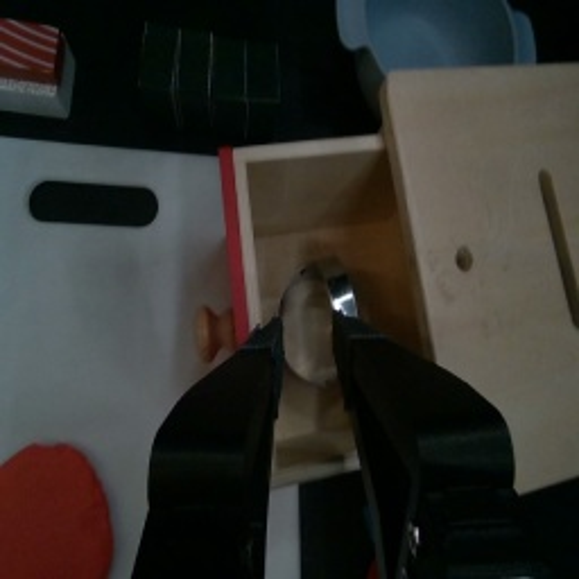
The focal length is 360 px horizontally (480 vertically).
Guess how far the surface at (x=385, y=317) is from the lens. [millimetres] Number only. 248
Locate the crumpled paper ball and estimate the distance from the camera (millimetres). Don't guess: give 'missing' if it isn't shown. missing
At which pixel can you see a pale wooden box, and how far away, in millimetres? Don't guess: give 'missing' if it isn't shown. (x=485, y=229), 161 millimeters
How far is the blue-grey bowl near (x=442, y=30) from where the picture was taken in millimetres? Number only. Don't guess: give 'missing' if it isn't shown. 298
